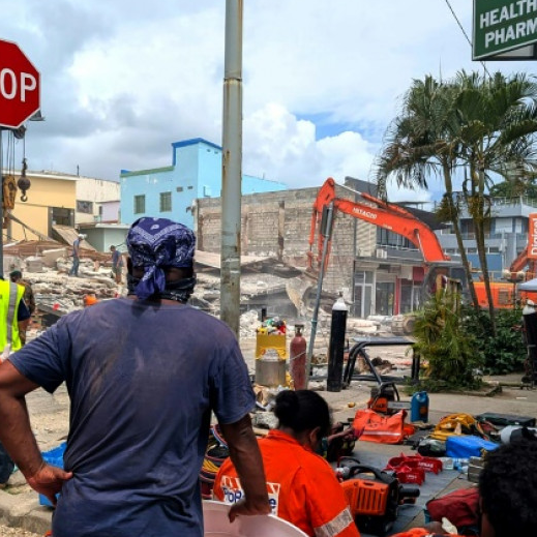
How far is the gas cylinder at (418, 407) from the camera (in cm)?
764.1
